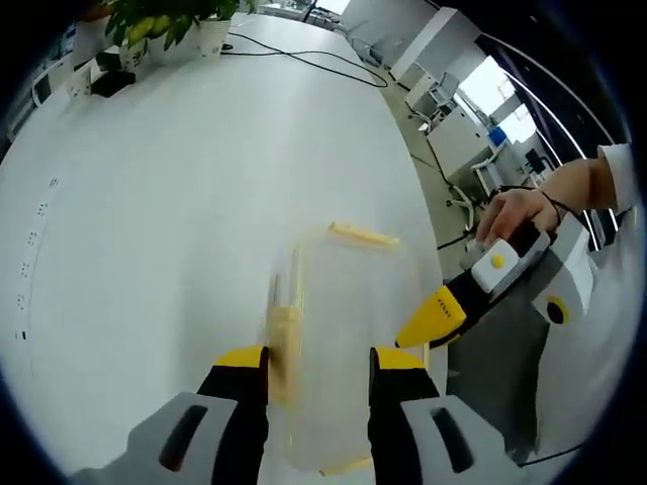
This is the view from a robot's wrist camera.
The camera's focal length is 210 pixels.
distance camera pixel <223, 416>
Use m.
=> 0.046 m
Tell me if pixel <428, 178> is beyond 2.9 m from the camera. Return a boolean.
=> false
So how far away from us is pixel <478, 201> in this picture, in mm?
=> 1864 mm
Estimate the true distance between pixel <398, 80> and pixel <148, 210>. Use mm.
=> 4619 mm
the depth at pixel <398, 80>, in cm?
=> 296.8 cm
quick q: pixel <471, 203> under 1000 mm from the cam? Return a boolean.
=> false
